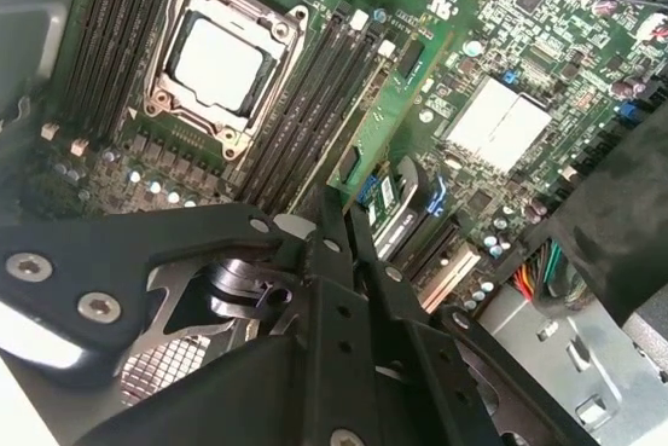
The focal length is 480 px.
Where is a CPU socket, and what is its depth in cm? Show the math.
Pixel: (226, 56)
Opposite edges: (166, 25), (281, 90)
Size in pixels = √((281 − 166)² + (90 − 25)²) = 132 px
True size ≈ 7.4 cm
Depth = focal length × true size ÷ size in pixels = 480 × 7.4 ÷ 132 = 26.9 cm
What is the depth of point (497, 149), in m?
0.28
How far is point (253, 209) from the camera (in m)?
0.12
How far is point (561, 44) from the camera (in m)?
0.26
